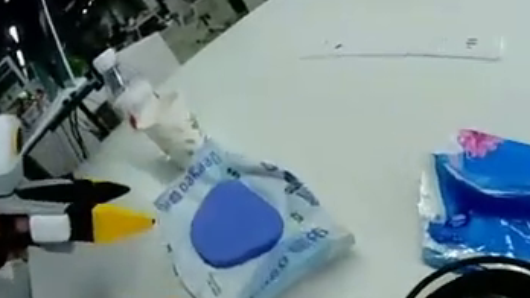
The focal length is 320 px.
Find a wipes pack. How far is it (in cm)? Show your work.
Position in the image: (245, 228)
Edge pixels: (182, 283), (296, 177)
Size in the image = sqrt((296 - 182)^2 + (283 - 177)^2) = 156 px
True size: about 13.2 cm
Depth = focal length * true size / size in the image = 320 * 13.2 / 156 = 27.1 cm
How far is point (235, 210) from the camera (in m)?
0.28
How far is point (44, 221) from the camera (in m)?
0.18
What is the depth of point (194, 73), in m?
0.71
